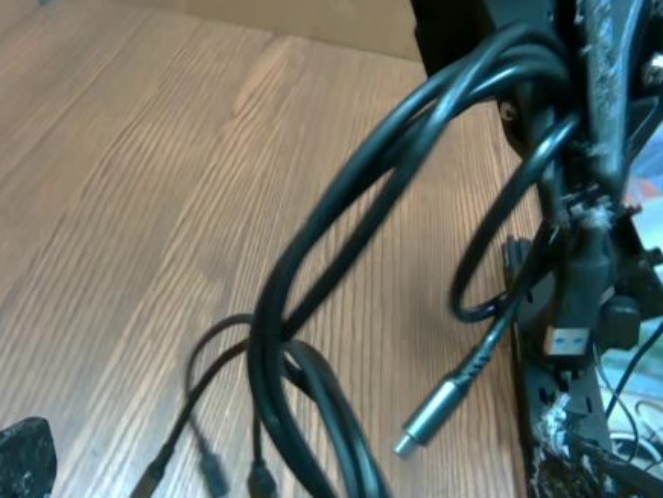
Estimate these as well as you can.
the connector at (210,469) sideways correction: Left by 7.4 cm.
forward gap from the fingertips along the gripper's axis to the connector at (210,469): 20.6 cm.
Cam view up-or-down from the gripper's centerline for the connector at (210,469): Down.
